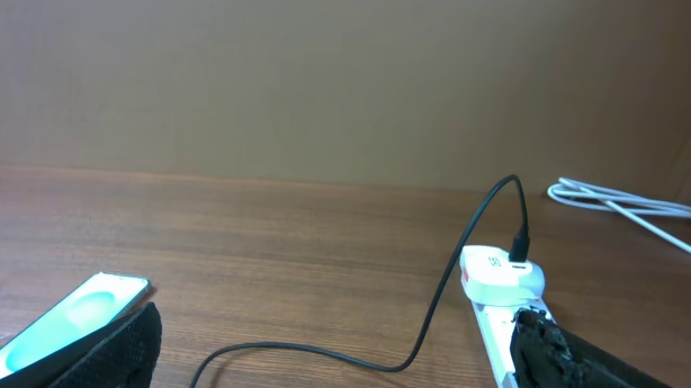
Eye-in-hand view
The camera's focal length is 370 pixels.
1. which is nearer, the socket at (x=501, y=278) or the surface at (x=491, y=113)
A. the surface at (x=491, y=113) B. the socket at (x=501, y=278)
B
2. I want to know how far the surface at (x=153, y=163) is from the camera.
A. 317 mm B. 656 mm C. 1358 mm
B
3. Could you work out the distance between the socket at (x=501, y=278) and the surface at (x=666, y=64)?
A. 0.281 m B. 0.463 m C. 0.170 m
B
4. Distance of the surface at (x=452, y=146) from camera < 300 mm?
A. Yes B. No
B
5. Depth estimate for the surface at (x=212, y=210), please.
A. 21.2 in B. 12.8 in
A
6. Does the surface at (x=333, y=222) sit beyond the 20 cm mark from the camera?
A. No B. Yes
B
